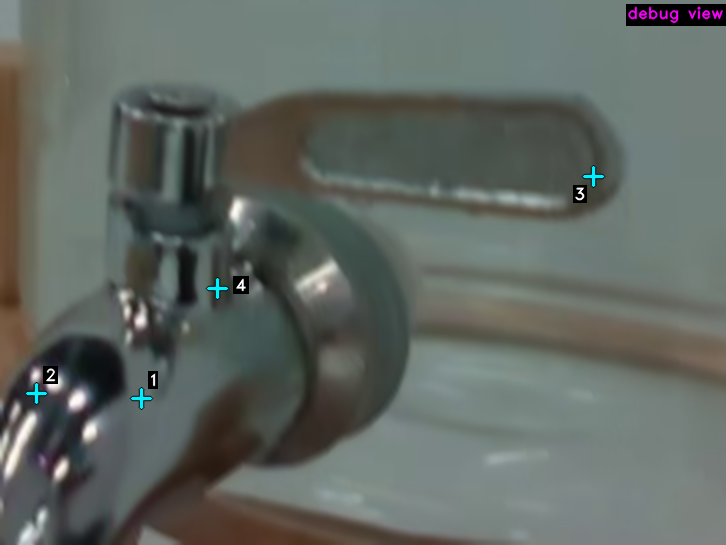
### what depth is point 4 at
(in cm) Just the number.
17.9

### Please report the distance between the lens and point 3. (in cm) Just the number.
14.4

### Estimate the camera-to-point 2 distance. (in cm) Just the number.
17.2

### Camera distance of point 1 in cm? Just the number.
17.2

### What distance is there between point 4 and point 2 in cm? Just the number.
2.2

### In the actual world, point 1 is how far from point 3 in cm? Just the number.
5.6

